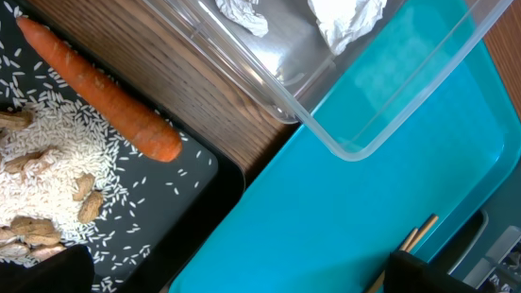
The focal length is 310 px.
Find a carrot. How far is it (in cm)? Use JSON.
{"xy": [139, 124], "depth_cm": 21.2}
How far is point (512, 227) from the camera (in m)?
0.374
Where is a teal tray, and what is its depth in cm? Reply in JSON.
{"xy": [283, 267], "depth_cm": 34.1}
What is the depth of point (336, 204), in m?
0.335
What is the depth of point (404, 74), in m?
0.304
